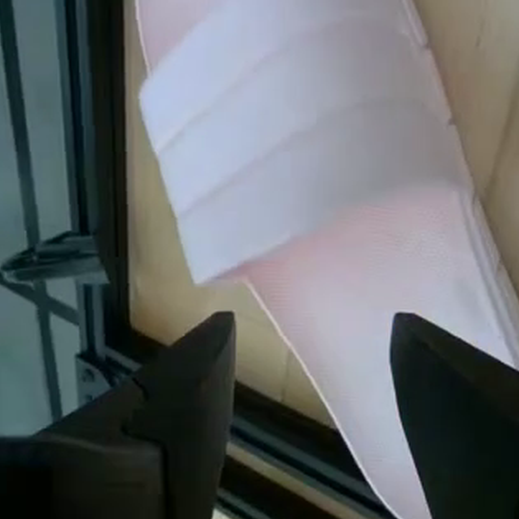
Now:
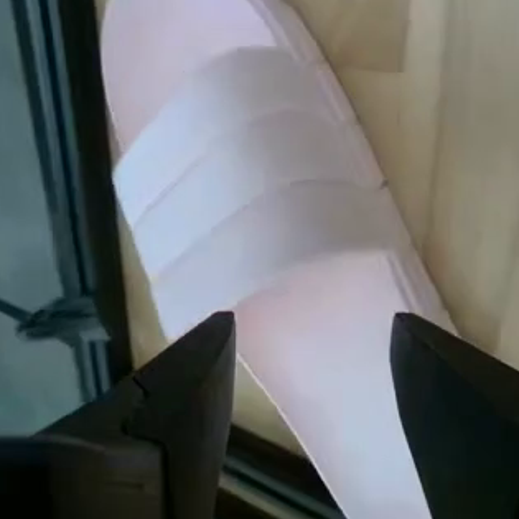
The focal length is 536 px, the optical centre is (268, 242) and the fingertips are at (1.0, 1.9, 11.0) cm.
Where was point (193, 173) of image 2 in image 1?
[235, 95]
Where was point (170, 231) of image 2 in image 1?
[201, 162]
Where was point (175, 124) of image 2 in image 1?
[219, 34]
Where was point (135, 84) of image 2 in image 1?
out of view
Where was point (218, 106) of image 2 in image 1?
[280, 9]
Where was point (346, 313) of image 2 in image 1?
[391, 265]
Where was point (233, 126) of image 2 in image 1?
[296, 33]
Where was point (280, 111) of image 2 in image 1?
[355, 19]
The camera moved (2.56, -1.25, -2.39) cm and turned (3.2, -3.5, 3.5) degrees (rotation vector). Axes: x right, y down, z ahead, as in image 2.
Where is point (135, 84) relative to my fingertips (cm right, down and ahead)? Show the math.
Same point in image 1: out of view, so can't triangulate
Depth ≈ 21.2 cm
Right of the camera = (x - centre x) · depth / focal length = (135 - 268) · 21.2 / 536 = -5.3 cm
Down from the camera = (y - centre y) · depth / focal length = (84 - 242) · 21.2 / 536 = -6.2 cm
From the fingertips = (right, down, depth) - fingertips = (-5.3, -6.2, 21.2) - (1.0, 1.9, 11.0) = (-6.3, -8.1, 10.2) cm
Is that point where the fingertips would close? no
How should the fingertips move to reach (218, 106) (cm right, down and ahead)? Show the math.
Same point in image 1: (280, 9)
Lens distortion: small
Corrected for the turn = (280, 9) rotated by (-3.2, 3.5, -3.5) degrees = (299, 42)
Disparity in x = 299 - 218 = 81 px
Pixels from centre = 299 - 268 = 31 px
Depth = (focal length · move right - pixels from centre · move ahead) / disparity = (536 · 2.56 - 31 · (-2.39)) / 81 = (1372.16 - (-74.09)) / 81 = 1446.25 / 81 = 17.9 cm
Right of the camera = (x - centre x) · depth / focal length = (218 - 268) · 17.9 / 536 = -1.7 cm
Down from the camera = (y - centre y) · depth / focal length = (106 - 242) · 17.9 / 536 = -4.5 cm
From the fingertips = (right, down, depth) - fingertips = (-1.7, -4.5, 17.9) - (1.0, 1.9, 11.0) = (-2.7, -6.4, 6.9) cm
Is that point where the fingertips would close? no
